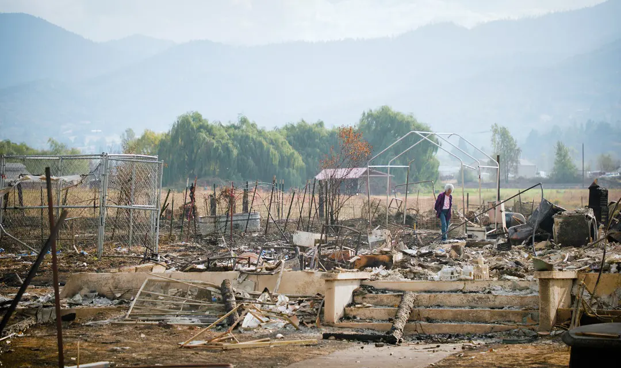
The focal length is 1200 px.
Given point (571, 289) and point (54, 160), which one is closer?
point (571, 289)

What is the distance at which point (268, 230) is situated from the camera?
3944 cm

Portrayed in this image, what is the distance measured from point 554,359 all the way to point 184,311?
7.04 meters

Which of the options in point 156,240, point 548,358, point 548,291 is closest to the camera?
point 548,358

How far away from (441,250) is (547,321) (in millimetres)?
12540

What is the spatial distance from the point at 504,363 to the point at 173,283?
8.23 meters

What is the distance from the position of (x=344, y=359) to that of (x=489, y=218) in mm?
27752

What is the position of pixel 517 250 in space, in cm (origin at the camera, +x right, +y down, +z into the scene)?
(466, 151, 2700)

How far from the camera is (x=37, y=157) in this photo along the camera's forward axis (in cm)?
2711

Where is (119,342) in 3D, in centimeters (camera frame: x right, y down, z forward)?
(-221, 184, 1385)

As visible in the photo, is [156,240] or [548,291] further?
[156,240]

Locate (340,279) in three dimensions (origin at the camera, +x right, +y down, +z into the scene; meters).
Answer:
(0.41, 1.33, 16.62)

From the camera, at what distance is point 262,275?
62.7 ft

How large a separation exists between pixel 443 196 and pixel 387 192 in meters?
7.80

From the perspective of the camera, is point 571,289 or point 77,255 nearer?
point 571,289

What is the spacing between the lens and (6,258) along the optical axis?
2711 cm

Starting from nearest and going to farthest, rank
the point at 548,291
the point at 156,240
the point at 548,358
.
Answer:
the point at 548,358 → the point at 548,291 → the point at 156,240

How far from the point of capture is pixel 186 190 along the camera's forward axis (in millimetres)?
38469

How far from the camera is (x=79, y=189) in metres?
32.6

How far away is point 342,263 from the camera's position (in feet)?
76.0

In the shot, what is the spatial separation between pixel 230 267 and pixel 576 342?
40.8 ft

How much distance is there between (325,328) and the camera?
1582 cm

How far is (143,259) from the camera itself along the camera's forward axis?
79.7 ft
